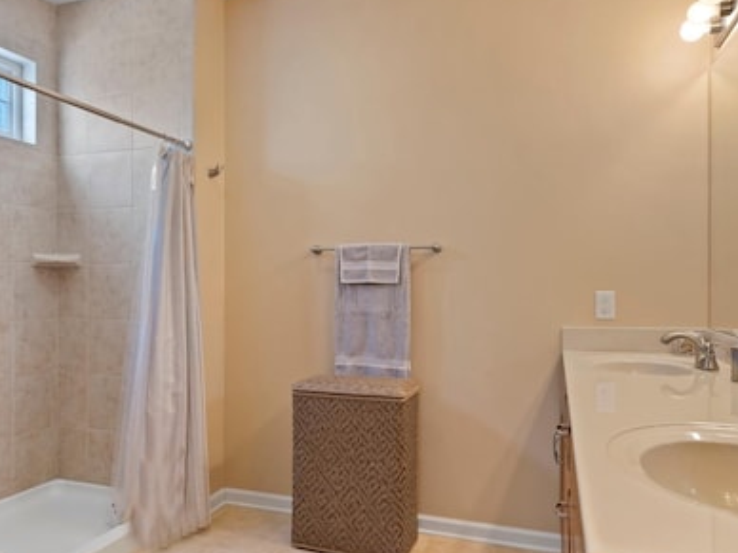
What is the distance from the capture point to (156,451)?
2.53 metres

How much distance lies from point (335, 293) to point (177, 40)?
58.1 inches

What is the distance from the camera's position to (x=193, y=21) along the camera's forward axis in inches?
113

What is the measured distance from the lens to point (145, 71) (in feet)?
9.71

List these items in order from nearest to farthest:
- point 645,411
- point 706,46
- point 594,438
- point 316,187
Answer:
point 594,438 → point 645,411 → point 706,46 → point 316,187

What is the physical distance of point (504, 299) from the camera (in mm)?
2756

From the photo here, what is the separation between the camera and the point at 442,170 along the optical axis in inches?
111

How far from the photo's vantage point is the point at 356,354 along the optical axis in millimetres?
2871

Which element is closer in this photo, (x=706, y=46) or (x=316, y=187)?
(x=706, y=46)

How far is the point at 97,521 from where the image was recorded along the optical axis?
281 cm

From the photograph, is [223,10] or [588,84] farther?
[223,10]

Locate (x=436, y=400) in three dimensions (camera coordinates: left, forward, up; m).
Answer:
(-0.30, 2.85, -0.57)

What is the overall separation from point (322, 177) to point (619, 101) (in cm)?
133

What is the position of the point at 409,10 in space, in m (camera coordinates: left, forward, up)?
(-0.18, 2.87, 1.25)

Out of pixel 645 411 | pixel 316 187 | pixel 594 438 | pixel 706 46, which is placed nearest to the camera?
pixel 594 438

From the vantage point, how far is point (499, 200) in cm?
276

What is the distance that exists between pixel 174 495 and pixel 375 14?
7.90 ft

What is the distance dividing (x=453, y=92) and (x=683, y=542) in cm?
238

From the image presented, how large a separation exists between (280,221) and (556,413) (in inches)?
61.5

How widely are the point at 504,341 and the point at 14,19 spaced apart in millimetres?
2833

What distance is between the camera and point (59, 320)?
10.3ft

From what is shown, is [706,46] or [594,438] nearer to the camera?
[594,438]

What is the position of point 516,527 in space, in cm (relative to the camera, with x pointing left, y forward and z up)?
(-63, 275, -110)
